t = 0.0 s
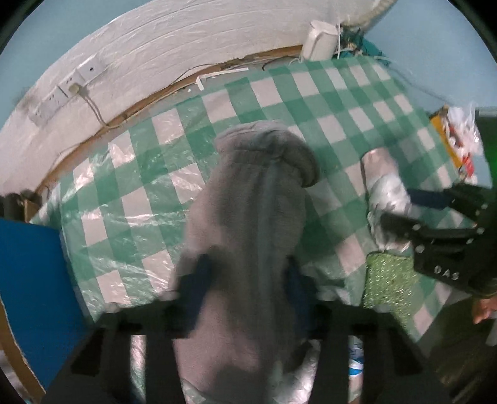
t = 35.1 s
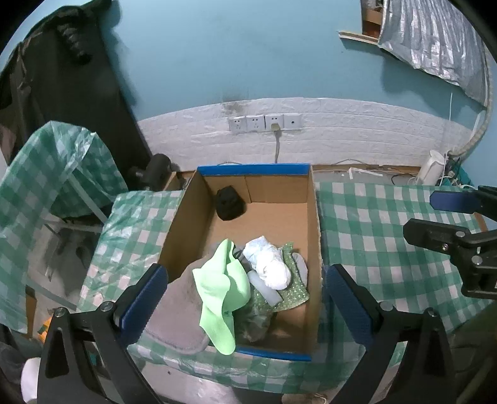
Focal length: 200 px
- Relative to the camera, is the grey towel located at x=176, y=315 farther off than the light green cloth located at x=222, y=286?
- no
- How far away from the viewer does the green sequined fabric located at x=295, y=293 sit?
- 0.250 m
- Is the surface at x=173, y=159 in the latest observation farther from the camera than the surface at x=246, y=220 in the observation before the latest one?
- yes
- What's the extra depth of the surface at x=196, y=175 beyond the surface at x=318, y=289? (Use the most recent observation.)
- 0.169 m
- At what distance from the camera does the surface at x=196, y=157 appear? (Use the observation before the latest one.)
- 0.187 m
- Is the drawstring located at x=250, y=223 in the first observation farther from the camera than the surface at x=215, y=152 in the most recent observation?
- no
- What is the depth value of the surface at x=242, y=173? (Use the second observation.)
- 0.371 m
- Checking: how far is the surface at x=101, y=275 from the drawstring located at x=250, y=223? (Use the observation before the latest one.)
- 0.164 m
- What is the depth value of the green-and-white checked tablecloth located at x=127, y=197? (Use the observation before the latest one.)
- 0.171 m
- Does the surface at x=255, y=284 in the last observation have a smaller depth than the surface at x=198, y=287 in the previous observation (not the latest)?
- no
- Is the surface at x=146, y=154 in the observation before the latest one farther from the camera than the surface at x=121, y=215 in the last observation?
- no
